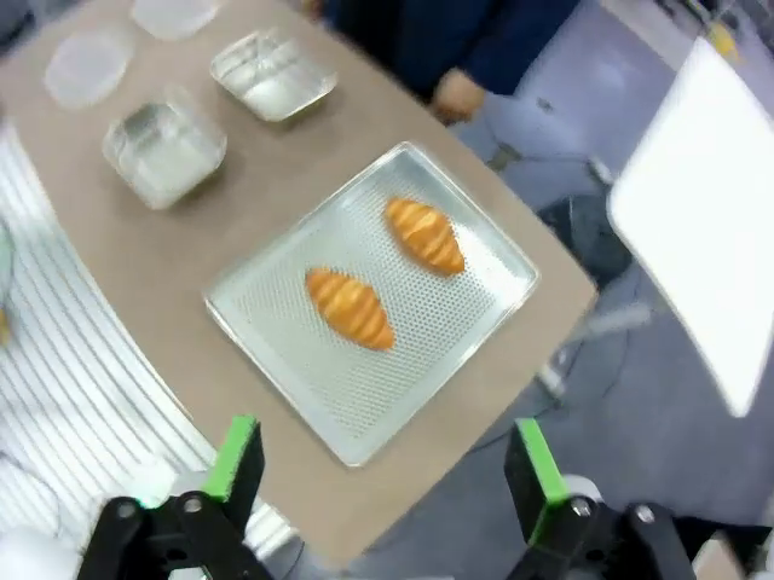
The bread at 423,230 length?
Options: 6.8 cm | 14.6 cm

14.6 cm

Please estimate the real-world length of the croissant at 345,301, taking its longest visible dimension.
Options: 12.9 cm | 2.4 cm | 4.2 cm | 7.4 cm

12.9 cm

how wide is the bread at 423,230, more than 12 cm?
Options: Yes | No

No

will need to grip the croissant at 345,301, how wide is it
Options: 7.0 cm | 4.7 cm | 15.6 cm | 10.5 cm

7.0 cm

